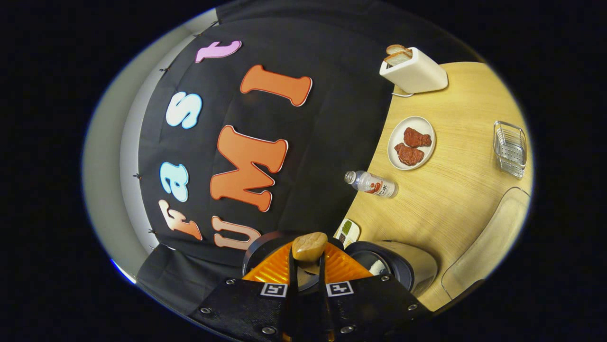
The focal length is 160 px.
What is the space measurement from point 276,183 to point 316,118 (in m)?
0.37

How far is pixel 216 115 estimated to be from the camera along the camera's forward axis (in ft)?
1.75

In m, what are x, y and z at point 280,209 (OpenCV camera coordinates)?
(-0.126, 0.195, 0.720)

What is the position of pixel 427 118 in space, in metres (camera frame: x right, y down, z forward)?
(0.410, -0.212, 0.351)

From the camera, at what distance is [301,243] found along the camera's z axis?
0.365 ft

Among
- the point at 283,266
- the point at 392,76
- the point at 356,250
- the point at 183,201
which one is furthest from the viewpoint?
the point at 183,201

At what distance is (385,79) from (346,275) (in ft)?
2.88

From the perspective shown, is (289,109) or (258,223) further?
(258,223)

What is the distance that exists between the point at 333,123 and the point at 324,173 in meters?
0.26

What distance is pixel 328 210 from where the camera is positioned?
75.6 centimetres

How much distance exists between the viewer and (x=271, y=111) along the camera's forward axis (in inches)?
22.32

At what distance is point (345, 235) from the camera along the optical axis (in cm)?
63.3

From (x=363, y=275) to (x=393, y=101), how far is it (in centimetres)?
77.6

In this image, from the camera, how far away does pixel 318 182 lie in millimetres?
696

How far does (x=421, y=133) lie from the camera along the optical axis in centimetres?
37.4

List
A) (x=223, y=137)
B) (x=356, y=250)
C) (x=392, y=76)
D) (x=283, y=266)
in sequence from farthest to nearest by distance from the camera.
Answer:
(x=223, y=137), (x=392, y=76), (x=356, y=250), (x=283, y=266)

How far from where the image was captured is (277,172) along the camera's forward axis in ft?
2.15

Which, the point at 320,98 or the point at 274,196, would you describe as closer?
the point at 320,98

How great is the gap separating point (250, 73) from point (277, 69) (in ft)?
0.40

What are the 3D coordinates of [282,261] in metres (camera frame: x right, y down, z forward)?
(-0.019, 0.079, 0.101)

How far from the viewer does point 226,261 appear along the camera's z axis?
810mm

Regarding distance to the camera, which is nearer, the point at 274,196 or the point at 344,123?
the point at 344,123

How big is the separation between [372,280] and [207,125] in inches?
29.66
